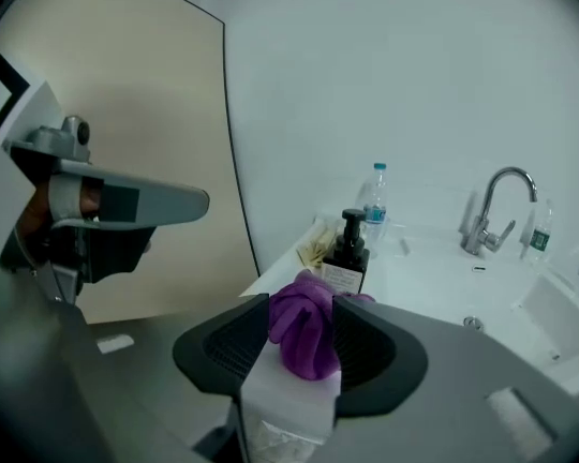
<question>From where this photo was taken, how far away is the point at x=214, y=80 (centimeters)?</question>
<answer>~49.9 centimeters</answer>
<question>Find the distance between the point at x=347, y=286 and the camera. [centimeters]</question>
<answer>~23.5 centimeters</answer>
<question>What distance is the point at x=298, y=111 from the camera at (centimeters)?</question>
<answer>~46.5 centimeters</answer>
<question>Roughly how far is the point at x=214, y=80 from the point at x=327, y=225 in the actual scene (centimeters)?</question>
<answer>~76.2 centimeters</answer>
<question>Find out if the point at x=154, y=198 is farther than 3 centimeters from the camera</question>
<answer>yep</answer>
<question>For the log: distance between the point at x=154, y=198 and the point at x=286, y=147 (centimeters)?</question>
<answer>~52.8 centimeters</answer>
